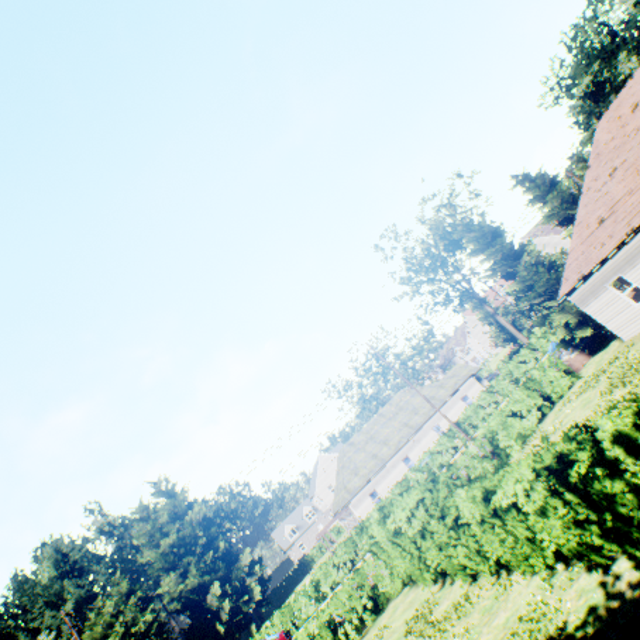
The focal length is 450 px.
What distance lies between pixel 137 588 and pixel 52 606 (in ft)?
35.0

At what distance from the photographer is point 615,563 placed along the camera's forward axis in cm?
939

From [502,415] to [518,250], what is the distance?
9.81 metres

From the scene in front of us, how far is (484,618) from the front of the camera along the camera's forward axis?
1190cm

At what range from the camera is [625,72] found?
89.8 ft

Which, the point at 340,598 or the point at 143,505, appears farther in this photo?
the point at 143,505

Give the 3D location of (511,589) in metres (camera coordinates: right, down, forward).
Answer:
(4.66, 6.66, 11.92)

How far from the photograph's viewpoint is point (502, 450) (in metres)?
23.0

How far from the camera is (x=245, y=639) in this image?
64.1 metres

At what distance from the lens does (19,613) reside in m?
55.7

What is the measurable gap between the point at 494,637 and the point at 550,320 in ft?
65.6

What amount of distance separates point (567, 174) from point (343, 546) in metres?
49.5

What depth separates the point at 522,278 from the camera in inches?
1039

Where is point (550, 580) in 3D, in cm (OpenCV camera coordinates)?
(508, 579, 1082)

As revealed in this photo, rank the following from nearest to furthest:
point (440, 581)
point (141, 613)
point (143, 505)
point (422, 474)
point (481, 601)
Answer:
point (481, 601)
point (440, 581)
point (422, 474)
point (141, 613)
point (143, 505)

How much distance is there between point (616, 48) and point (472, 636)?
102 ft

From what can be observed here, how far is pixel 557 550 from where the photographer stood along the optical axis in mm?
10783

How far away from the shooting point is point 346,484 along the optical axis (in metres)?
47.8

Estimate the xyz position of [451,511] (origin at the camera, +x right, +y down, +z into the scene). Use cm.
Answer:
(348, 511, 1272)

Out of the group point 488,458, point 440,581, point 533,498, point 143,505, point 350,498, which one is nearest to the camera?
point 533,498

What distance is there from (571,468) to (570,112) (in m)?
28.6

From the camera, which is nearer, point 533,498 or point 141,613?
point 533,498

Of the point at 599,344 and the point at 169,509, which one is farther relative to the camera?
the point at 169,509
